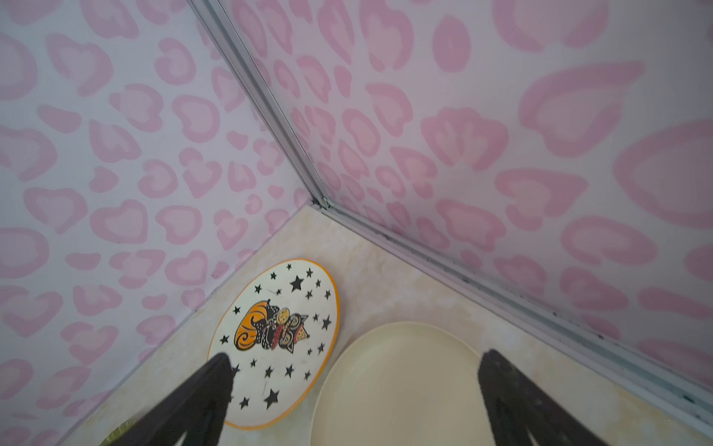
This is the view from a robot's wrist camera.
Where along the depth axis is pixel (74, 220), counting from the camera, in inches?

14.7 in

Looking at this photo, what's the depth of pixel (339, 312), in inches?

13.6 in

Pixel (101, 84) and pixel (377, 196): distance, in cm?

42.8 cm

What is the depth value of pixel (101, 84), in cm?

34.9 cm

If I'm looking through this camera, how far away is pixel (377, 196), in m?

0.441 m

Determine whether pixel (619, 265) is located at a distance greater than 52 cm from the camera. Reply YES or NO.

NO

